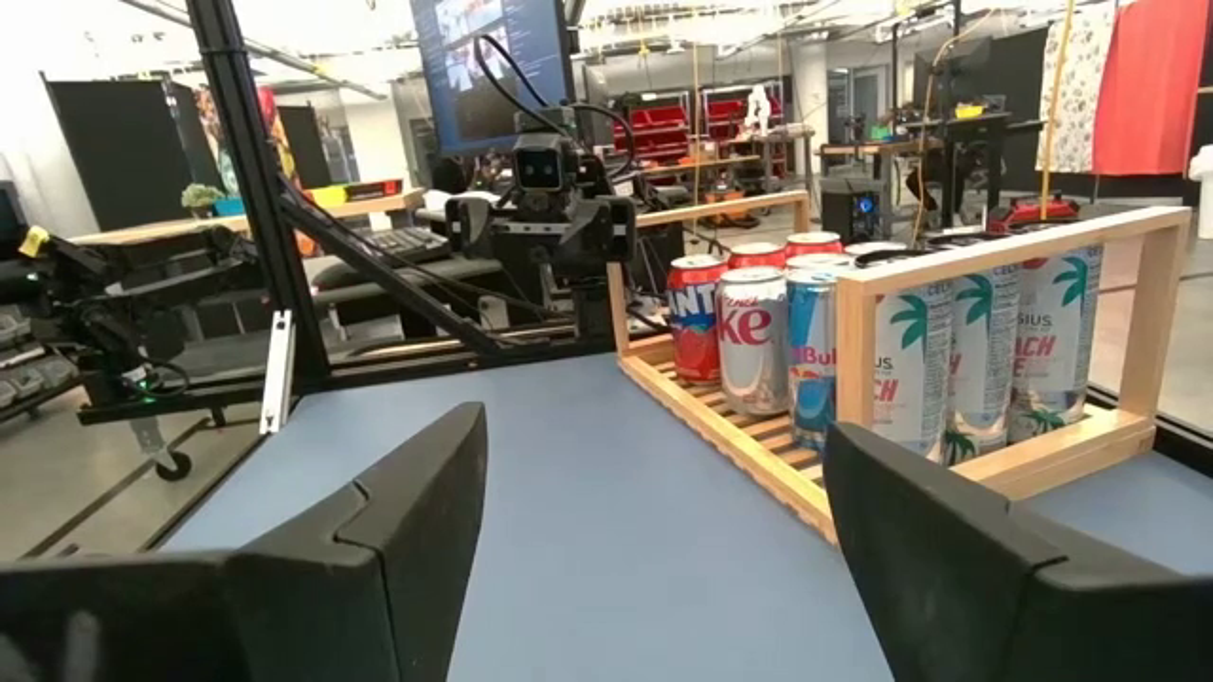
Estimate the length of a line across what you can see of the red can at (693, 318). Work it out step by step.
True size ≈ 12.6 cm
Endpoints: (690, 381), (698, 255)
Size in pixels = √((698 − 690)² + (381 − 255)²) = 126 px
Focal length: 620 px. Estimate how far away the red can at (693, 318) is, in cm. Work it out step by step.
Depth = focal length × true size / size in pixels = 620 × 12.6 / 126 = 62.0 cm
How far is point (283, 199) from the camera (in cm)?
70.7
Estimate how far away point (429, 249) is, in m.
1.283
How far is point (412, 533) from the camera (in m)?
0.060
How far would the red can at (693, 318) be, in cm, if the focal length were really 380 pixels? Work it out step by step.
Depth = focal length × true size / size in pixels = 380 × 12.6 / 126 = 38.0 cm
